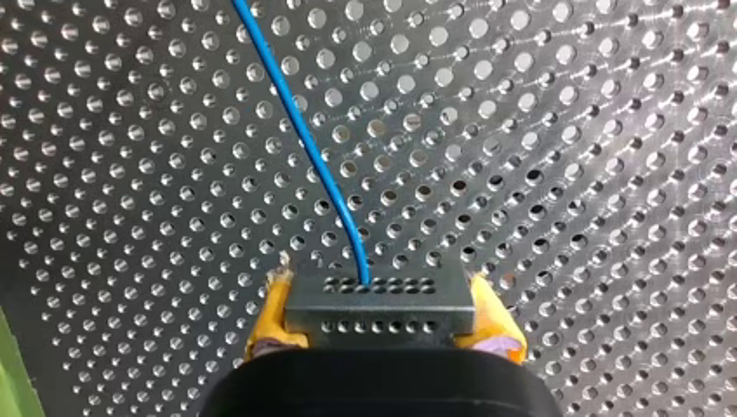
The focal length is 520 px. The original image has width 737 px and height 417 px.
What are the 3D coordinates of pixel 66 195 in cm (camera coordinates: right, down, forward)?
(-18.9, -1.7, 32.8)

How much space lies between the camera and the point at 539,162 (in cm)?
28.0

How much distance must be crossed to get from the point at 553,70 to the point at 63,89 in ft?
0.895

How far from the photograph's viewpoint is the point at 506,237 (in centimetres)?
29.6

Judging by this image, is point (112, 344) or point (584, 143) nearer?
point (584, 143)

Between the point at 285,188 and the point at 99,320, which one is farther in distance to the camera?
the point at 99,320

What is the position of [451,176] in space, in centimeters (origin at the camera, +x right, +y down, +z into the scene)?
(4.4, -2.6, 28.9)

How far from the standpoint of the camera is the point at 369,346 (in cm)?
11.4

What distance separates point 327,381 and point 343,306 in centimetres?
3.4

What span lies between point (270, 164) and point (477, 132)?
0.386ft

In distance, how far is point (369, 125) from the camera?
28.6 cm

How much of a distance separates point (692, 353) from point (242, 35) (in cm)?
31.2

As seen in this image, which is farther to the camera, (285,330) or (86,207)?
(86,207)

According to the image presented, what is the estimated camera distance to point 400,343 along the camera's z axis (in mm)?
114

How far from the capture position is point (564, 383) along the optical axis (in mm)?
323

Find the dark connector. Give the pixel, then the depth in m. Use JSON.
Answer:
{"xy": [379, 301], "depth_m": 0.114}

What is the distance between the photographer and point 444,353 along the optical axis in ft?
0.275

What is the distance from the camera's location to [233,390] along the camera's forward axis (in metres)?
0.081
